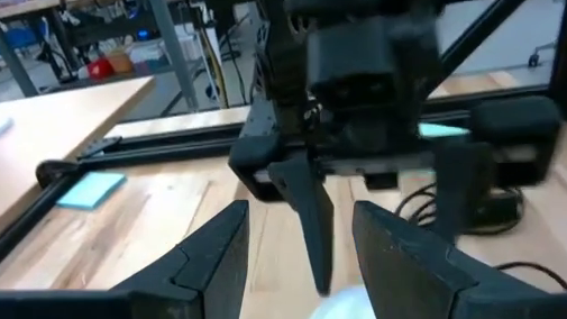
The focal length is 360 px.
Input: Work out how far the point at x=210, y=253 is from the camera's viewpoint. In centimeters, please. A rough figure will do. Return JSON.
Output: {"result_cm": 7}
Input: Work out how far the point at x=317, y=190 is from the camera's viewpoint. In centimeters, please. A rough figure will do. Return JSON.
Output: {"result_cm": 22}
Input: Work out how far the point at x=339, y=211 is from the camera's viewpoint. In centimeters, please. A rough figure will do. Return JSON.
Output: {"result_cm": 41}
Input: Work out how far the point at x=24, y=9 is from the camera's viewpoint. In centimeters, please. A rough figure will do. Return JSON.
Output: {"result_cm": 208}
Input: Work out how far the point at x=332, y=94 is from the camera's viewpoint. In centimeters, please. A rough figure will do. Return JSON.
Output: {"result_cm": 20}
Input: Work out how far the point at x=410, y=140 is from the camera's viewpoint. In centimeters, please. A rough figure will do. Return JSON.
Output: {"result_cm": 21}
